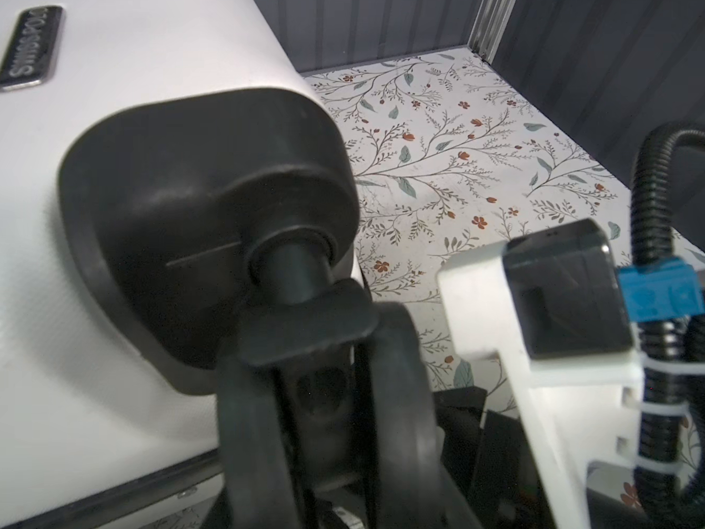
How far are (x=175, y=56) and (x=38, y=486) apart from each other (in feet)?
0.41

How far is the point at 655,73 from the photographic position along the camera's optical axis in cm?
45.5

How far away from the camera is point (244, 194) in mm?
71

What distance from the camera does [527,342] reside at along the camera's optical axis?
0.316ft

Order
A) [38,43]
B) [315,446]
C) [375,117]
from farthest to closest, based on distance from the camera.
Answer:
[375,117], [38,43], [315,446]

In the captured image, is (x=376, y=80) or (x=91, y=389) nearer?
(x=91, y=389)

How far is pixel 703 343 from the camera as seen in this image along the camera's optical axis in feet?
0.30

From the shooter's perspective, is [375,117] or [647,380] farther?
[375,117]

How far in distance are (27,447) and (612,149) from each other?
0.66m

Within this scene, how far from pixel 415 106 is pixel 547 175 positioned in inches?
7.67

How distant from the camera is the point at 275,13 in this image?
1.612 ft

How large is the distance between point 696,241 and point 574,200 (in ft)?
0.59

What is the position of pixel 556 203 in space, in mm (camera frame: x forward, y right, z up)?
(426, 237, 66)

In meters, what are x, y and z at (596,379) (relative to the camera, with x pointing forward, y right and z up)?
(0.093, 0.061, -0.027)

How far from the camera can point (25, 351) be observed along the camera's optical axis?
7.5 cm

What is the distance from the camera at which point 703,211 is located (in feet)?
1.49

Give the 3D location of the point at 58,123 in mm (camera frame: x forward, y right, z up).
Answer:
(90, -78, 35)

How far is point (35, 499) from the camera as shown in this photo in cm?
9.8

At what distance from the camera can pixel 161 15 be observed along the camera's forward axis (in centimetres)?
12.3

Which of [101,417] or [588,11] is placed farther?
[588,11]

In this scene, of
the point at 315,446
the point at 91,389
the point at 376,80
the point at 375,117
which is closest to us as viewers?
the point at 315,446

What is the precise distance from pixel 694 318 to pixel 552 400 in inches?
1.52

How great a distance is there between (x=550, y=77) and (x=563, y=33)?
57mm
